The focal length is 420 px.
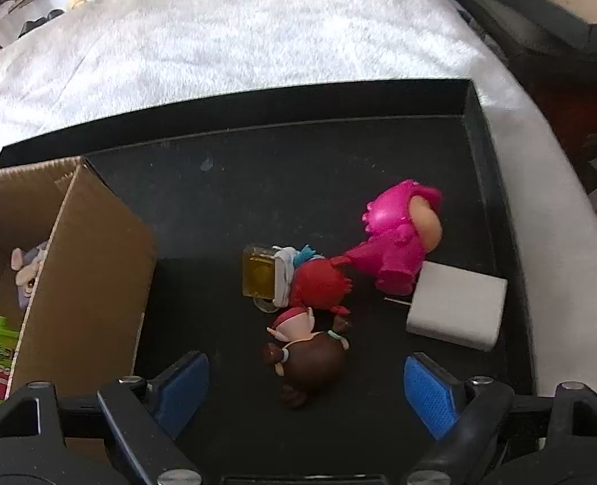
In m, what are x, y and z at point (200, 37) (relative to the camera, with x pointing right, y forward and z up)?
(-0.102, 0.394, 0.213)

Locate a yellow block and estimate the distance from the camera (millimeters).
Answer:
(259, 272), 212 millimeters

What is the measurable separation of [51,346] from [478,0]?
50.3cm

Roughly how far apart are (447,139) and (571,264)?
113 mm

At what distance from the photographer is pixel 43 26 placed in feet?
1.828

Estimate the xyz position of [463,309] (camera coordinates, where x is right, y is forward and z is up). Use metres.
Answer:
(0.077, 0.187, -0.031)

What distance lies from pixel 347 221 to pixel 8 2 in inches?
133.45

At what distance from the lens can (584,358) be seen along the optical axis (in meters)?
0.174

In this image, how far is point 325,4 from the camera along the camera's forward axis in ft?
1.237

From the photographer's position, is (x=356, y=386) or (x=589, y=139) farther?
(x=589, y=139)

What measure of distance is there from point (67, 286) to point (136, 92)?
0.267m

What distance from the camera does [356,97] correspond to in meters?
0.265

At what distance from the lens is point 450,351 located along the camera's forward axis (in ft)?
0.640

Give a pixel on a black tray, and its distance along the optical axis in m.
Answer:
(293, 155), 0.272 m

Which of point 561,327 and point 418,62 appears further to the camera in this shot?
point 418,62

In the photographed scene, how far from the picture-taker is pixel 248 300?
22.8cm

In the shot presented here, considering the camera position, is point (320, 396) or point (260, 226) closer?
point (320, 396)

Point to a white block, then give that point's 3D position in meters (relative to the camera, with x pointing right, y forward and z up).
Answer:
[454, 306], at (0.074, 0.188, -0.030)

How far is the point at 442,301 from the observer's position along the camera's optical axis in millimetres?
191

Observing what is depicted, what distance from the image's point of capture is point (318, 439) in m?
0.186
